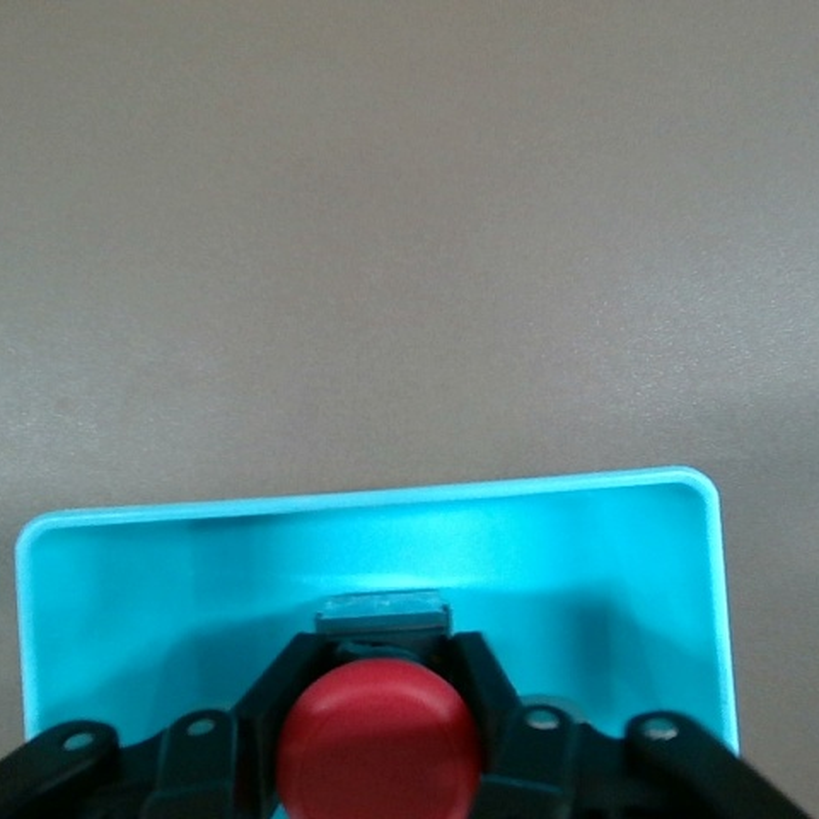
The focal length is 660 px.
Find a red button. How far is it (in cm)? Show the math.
Location: (379, 743)
Edges: (280, 738), (476, 738)
Size in the image = 476 - 280 = 196 px
Real size ≈ 3.4 cm
Depth = focal length * real size / size in the image = 660 * 3.4 / 196 = 11.4 cm
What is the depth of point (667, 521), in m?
0.150
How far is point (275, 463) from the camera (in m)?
0.200
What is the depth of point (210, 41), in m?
0.207
